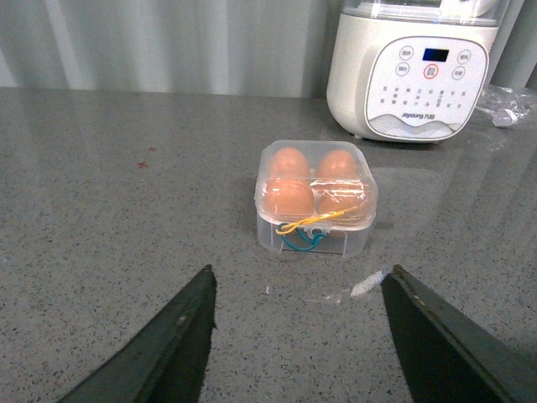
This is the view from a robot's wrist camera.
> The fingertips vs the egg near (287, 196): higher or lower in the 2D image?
The fingertips are lower in the 2D image.
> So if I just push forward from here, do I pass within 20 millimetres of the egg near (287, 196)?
no
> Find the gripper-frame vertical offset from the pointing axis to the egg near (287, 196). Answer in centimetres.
It's 5.4 centimetres down.
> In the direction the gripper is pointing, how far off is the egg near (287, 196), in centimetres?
The egg near (287, 196): 15.2 centimetres.
